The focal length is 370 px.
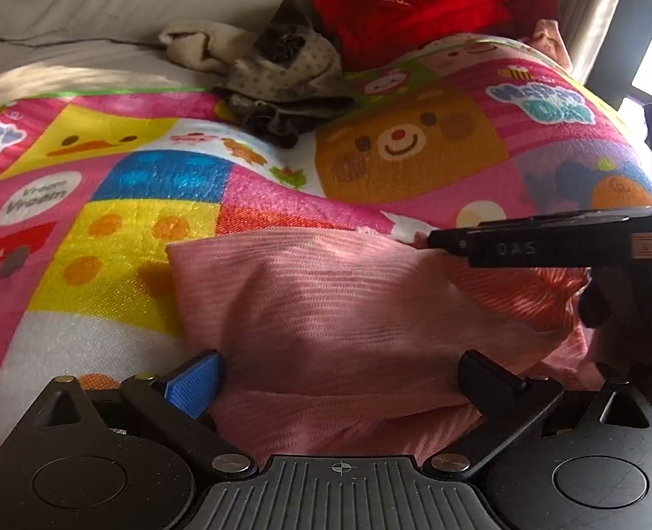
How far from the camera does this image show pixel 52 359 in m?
0.125

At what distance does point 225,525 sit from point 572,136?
1.363 feet

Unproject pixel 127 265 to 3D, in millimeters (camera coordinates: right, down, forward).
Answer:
(-103, 0, 174)

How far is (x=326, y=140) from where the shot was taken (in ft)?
1.427

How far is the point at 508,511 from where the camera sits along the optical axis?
4.6cm

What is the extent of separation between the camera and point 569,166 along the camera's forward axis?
293 millimetres

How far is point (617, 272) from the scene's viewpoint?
133 millimetres

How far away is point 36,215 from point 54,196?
0.077 ft

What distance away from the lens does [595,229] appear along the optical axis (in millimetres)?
129

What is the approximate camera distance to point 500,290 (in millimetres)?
176

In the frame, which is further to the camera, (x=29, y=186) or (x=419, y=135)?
(x=419, y=135)

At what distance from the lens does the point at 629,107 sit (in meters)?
2.028

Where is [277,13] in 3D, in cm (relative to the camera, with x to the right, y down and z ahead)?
(-11.2, -54.9, 67.7)

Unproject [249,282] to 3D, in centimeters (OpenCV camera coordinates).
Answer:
(-3.3, 0.7, 15.6)

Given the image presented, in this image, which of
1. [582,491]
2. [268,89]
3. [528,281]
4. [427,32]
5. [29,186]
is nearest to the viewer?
[582,491]

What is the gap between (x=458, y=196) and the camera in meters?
0.342

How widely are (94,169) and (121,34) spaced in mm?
789

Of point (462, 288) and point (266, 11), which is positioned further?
point (266, 11)

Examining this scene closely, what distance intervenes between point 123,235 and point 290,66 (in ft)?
1.602

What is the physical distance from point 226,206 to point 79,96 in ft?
1.428

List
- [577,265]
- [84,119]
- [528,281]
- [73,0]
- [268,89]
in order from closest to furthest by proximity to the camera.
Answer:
[577,265] < [528,281] < [84,119] < [268,89] < [73,0]

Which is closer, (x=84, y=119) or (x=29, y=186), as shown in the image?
(x=29, y=186)

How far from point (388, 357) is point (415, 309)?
32 millimetres
